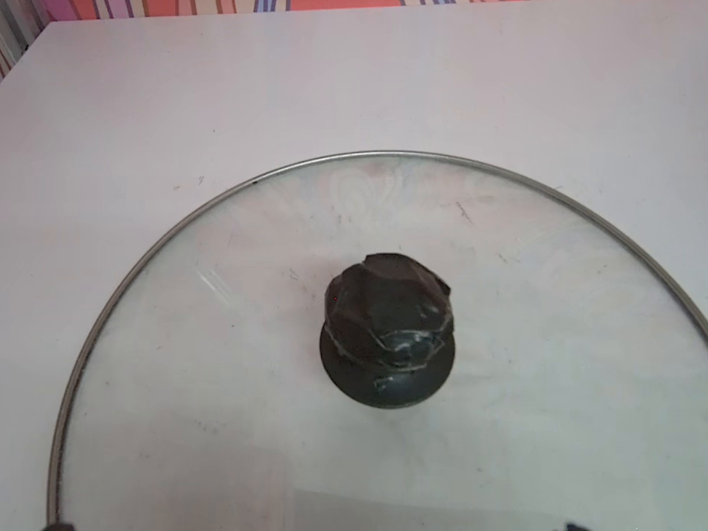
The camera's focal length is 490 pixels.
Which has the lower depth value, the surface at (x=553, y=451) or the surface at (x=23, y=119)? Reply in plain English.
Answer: Between the surface at (x=553, y=451) and the surface at (x=23, y=119), the one that comes first in depth is the surface at (x=553, y=451).
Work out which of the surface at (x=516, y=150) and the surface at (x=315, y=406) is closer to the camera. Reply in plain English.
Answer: From the camera's viewpoint, the closer of the surface at (x=516, y=150) and the surface at (x=315, y=406) is the surface at (x=315, y=406).
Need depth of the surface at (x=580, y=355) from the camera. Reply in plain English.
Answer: The depth at the surface at (x=580, y=355) is 7.7 inches.
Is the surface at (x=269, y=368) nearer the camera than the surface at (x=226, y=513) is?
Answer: no
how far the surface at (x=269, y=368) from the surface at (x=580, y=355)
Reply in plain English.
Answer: From the surface at (x=269, y=368) to the surface at (x=580, y=355) it is 4.7 inches.
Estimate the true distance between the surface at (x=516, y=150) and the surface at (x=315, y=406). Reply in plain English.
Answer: From the surface at (x=516, y=150) to the surface at (x=315, y=406) it is 6.8 inches.
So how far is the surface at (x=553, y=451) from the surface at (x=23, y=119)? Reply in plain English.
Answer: Taking depth into account, the surface at (x=553, y=451) and the surface at (x=23, y=119) are 13.6 inches apart.
